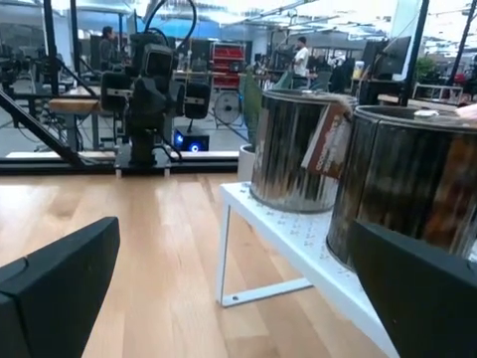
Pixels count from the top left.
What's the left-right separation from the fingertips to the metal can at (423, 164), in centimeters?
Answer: 9.3 cm right
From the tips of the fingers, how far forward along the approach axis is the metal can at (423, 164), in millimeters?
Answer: 50 mm
